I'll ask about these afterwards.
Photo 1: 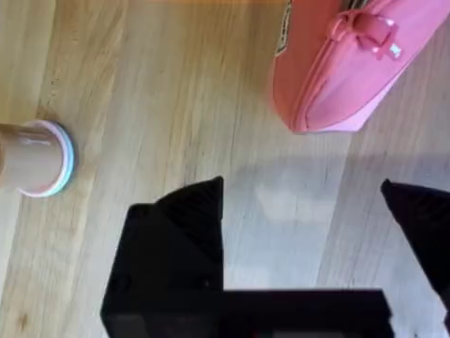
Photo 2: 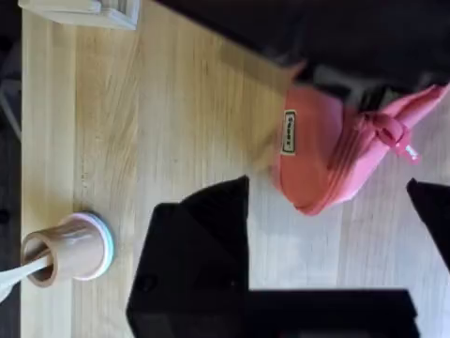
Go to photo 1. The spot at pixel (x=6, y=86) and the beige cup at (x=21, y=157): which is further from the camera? the spot at pixel (x=6, y=86)
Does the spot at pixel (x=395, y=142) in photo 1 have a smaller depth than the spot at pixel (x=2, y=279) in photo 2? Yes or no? yes
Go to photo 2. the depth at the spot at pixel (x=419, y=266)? 28.7 centimeters
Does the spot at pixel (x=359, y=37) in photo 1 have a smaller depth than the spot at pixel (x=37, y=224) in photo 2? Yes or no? yes
